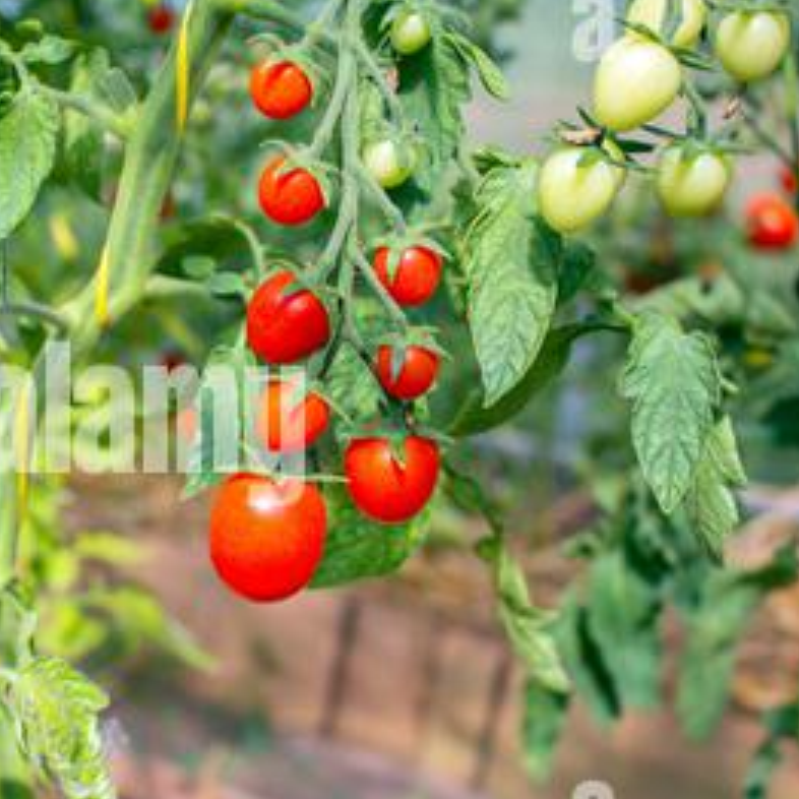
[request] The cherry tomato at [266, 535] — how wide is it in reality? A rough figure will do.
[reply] about 0.03 m
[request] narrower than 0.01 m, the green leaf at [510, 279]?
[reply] no
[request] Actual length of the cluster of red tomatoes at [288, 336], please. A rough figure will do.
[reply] about 0.14 m
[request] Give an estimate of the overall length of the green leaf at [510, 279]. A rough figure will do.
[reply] about 0.06 m
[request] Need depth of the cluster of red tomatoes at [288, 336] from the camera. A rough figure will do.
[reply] about 0.63 m
